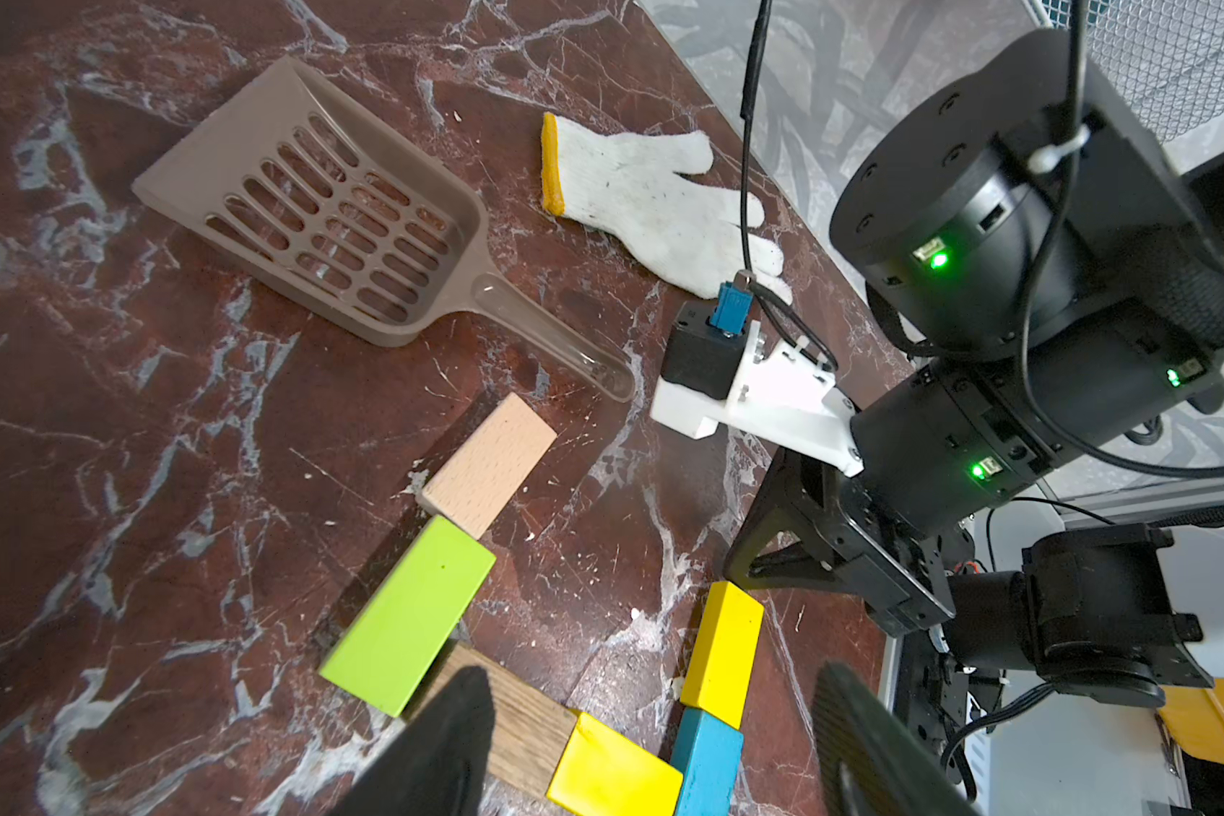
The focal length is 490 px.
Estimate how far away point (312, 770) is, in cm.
16.1
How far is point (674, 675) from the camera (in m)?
0.250
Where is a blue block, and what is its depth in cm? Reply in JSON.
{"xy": [707, 751], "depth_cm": 23.1}
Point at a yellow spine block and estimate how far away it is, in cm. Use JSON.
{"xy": [610, 784], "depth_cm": 20.0}
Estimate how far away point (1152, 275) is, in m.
0.132
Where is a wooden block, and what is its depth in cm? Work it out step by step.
Position in the image: (480, 477)
Endpoints: (447, 517), (536, 415)
Span in pixels = √((536 − 447)² + (517 − 415)²) = 135 px
Real span ≈ 5.7 cm
Distance = focal length × real span ÷ span in pixels = 490 × 5.7 ÷ 135 = 20.7 cm
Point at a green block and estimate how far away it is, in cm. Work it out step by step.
Position in the image: (379, 661)
Endpoints: (376, 592), (446, 639)
Span in pixels = √((446 − 376)² + (639 − 592)²) = 84 px
Real span ≈ 3.0 cm
Distance = focal length × real span ÷ span in pixels = 490 × 3.0 ÷ 84 = 17.5 cm
